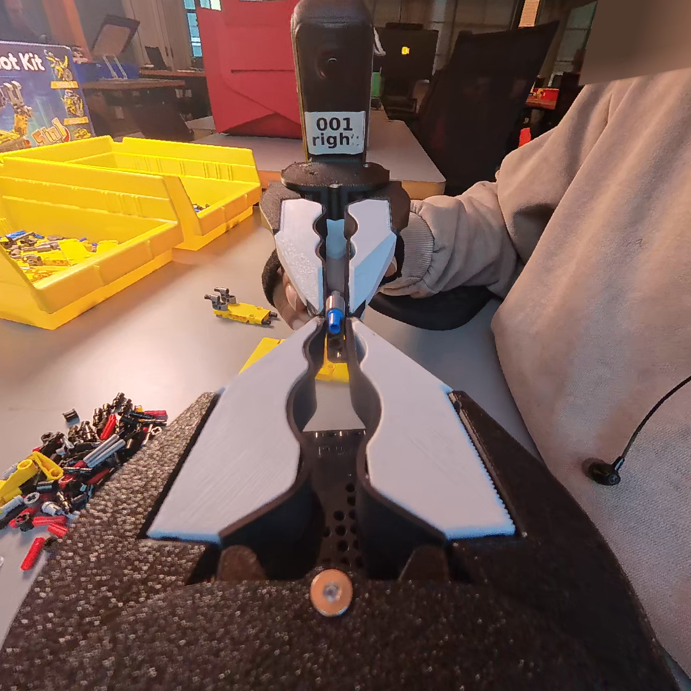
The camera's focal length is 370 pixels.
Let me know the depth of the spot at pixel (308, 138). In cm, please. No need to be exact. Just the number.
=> 26
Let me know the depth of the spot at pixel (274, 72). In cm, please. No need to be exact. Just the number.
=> 92
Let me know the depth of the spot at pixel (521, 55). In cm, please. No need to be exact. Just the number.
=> 99
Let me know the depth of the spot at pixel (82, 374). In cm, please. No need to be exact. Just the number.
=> 31
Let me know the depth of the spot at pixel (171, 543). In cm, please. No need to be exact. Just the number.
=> 6
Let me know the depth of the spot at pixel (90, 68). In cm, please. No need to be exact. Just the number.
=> 263
